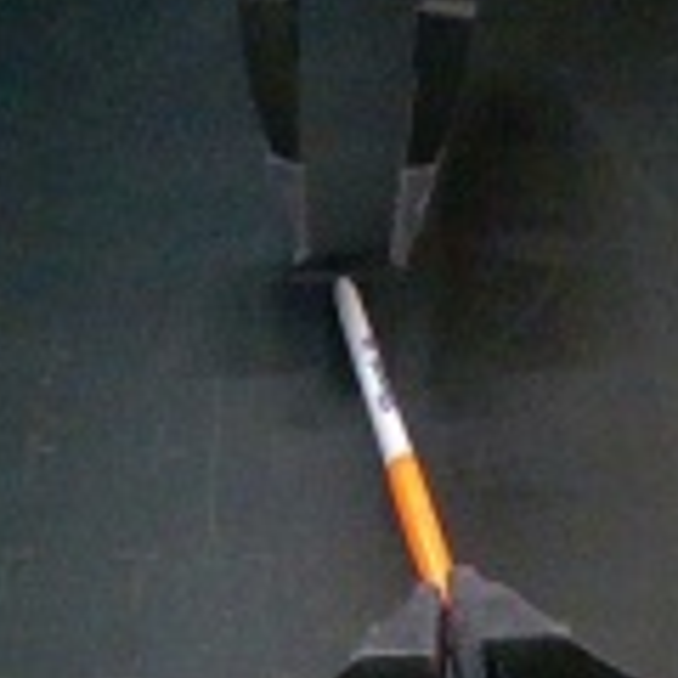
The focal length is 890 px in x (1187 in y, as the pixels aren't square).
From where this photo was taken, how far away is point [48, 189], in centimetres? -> 45.0 centimetres
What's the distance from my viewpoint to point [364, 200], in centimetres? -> 43.9 centimetres
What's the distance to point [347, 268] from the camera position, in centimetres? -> 41.4 centimetres
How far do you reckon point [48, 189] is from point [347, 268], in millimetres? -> 151 millimetres
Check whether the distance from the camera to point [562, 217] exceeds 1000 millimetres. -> no
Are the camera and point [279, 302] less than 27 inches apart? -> yes
